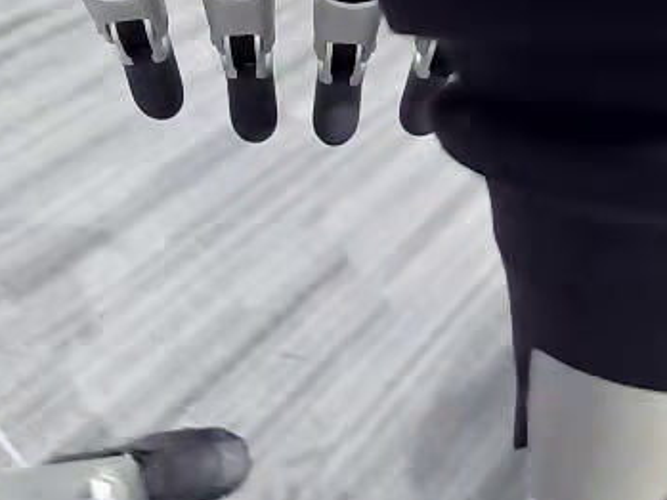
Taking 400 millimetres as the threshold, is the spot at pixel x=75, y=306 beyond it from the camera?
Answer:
Yep.
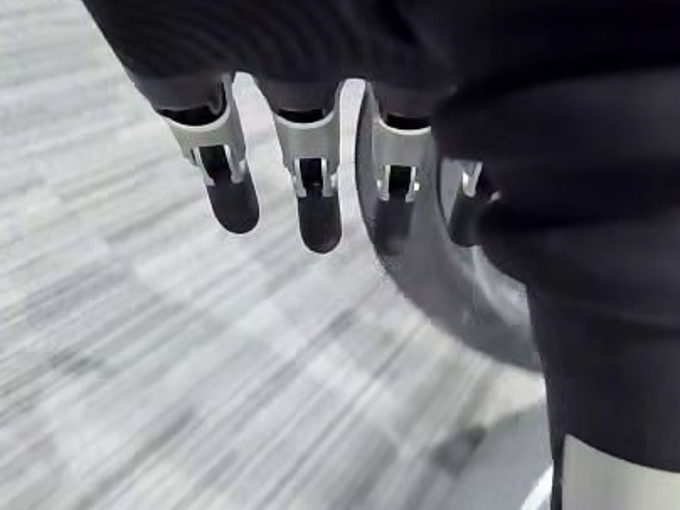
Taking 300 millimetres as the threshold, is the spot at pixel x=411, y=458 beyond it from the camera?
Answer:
Yep.
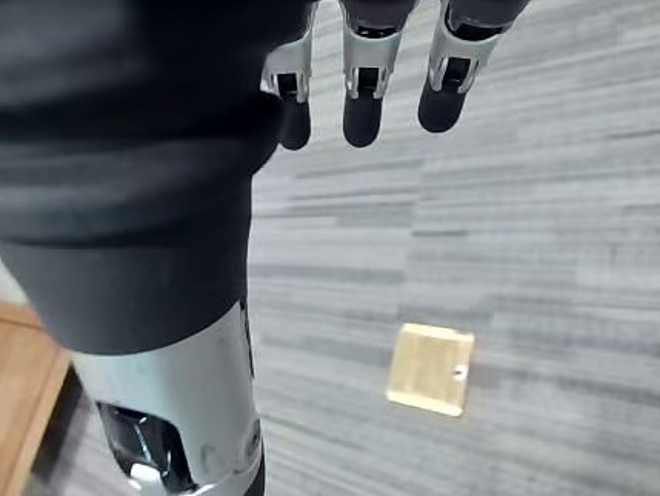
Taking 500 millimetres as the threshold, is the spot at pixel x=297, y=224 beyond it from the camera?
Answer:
Yep.
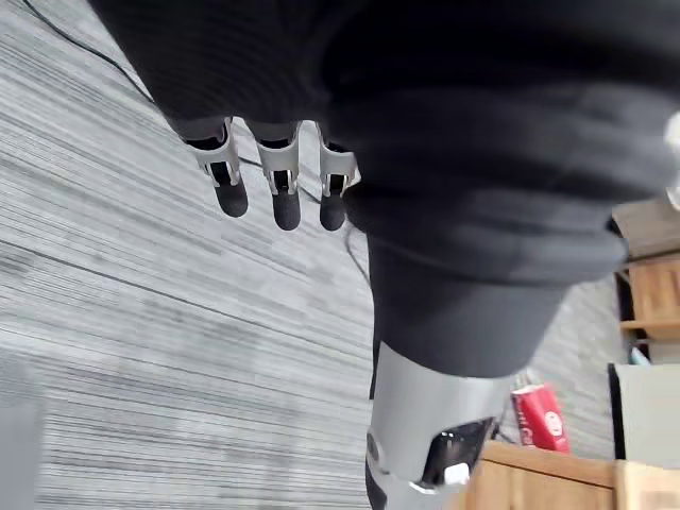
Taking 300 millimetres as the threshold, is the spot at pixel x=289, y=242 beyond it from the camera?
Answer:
Yep.
